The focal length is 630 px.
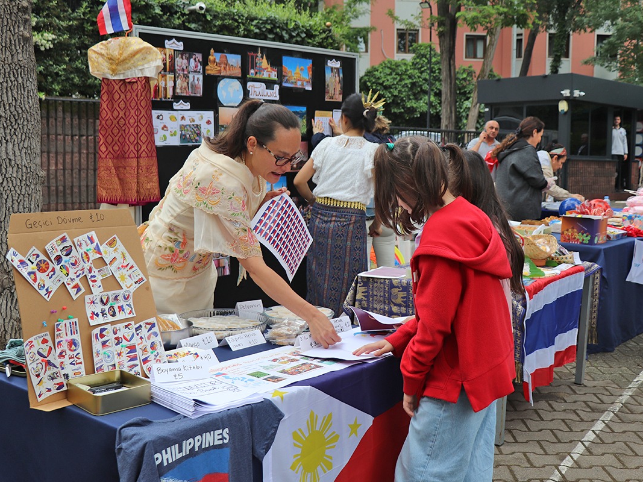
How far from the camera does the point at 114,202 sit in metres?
4.45

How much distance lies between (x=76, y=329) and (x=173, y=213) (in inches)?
29.7

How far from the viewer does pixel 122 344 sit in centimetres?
173

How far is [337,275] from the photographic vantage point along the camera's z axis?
4.41 metres

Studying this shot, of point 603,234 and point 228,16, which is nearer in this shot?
point 603,234

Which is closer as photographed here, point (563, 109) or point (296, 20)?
point (296, 20)

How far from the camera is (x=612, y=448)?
10.9ft

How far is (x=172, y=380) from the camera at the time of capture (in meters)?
1.66

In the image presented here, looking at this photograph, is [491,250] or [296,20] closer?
[491,250]

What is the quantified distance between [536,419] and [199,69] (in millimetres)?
3341

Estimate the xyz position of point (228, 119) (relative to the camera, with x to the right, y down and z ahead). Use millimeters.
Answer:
(-731, -951, 4969)

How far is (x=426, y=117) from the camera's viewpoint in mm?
24514

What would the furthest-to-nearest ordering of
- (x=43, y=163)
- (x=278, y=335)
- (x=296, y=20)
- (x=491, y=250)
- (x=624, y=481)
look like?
(x=296, y=20) > (x=43, y=163) > (x=624, y=481) > (x=278, y=335) > (x=491, y=250)

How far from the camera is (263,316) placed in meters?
2.36

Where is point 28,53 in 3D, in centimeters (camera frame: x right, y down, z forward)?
(-166, -106, 361)

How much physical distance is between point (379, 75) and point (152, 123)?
70.8 feet

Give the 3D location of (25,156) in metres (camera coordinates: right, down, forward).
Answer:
(-1.69, -0.48, 3.63)

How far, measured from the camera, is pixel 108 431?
144cm

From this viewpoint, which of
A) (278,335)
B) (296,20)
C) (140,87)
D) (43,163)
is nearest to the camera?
(278,335)

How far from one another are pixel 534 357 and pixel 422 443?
1.77 metres

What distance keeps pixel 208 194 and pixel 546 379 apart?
2353 millimetres

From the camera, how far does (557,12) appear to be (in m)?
19.9

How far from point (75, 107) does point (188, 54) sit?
4.61ft
